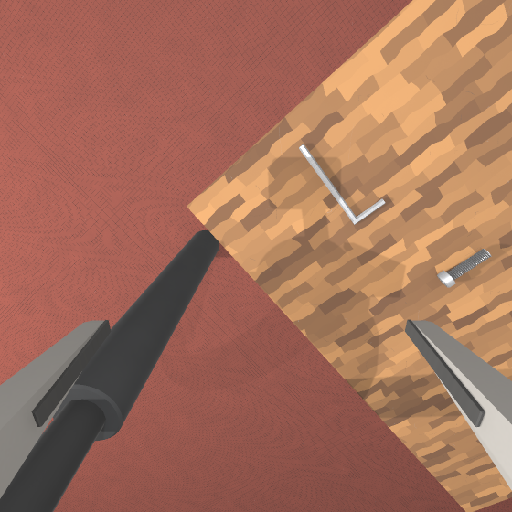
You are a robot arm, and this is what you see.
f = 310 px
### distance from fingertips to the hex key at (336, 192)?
20.3 centimetres.

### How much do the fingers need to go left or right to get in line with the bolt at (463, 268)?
Right 18.8 centimetres.

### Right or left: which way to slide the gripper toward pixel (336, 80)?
Right.

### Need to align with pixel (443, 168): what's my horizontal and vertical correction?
Right 15.9 centimetres / up 2.6 centimetres.

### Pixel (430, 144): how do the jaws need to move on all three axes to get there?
Right 14.4 centimetres / up 4.5 centimetres / forward 19.1 centimetres.

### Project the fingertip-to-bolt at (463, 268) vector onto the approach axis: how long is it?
17.4 centimetres.

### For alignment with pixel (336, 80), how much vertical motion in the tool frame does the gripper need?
Up 9.3 centimetres.

